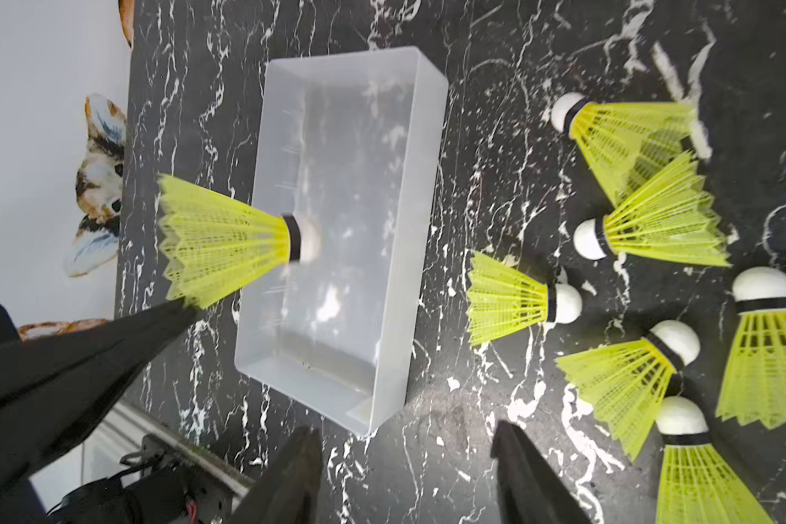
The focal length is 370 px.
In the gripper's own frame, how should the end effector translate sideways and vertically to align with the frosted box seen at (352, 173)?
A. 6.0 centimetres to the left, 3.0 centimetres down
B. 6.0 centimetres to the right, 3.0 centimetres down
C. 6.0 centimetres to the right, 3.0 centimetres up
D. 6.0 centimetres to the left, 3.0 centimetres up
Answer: A
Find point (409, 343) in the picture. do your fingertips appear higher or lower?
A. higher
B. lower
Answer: B
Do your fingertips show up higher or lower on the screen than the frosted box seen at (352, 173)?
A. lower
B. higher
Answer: A
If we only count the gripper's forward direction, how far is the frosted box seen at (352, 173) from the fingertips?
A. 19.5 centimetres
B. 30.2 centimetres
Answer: B
